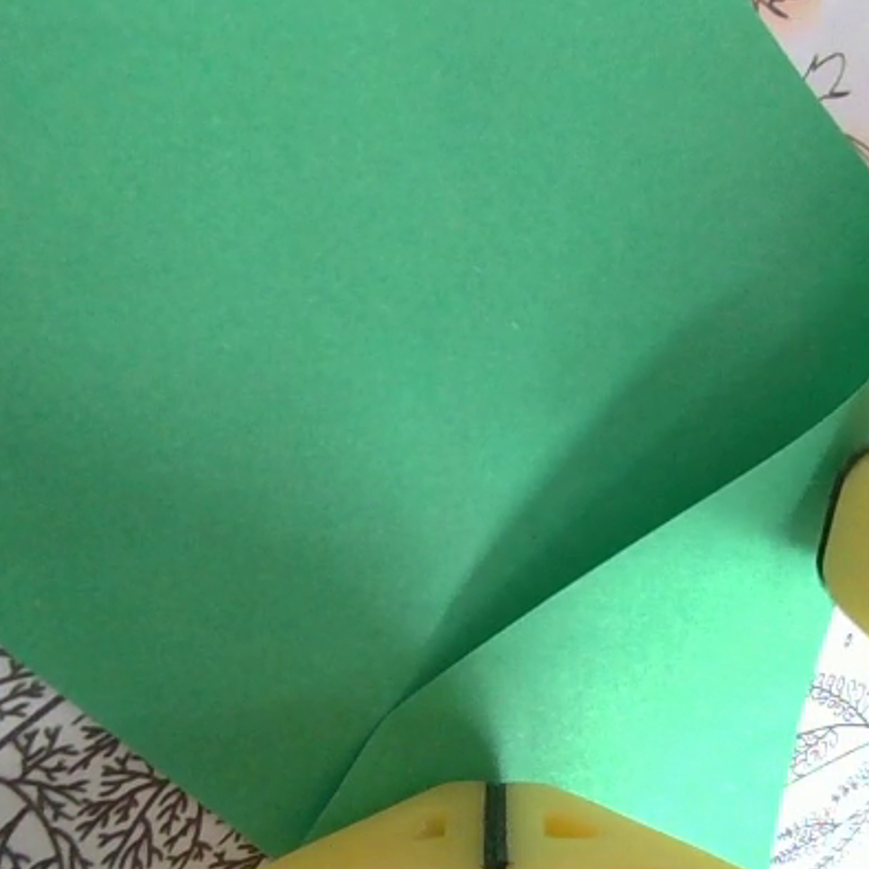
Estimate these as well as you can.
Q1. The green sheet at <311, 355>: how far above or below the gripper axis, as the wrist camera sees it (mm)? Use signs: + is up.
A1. 51

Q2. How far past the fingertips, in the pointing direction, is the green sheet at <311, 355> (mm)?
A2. 6

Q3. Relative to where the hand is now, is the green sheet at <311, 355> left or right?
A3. left

